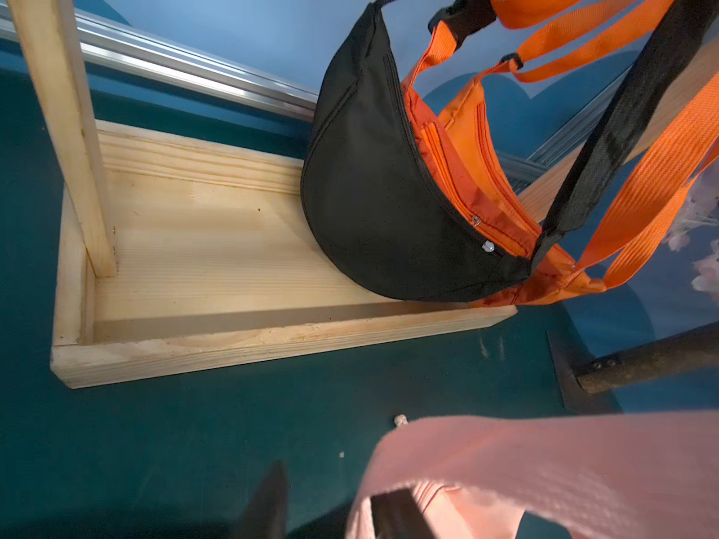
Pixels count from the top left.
State the gripper-frame displacement from the fingertips to the black strap at (673, 46). I need it in centimetres.
Answer:
right 19.9 cm, up 12.7 cm and forward 15.5 cm
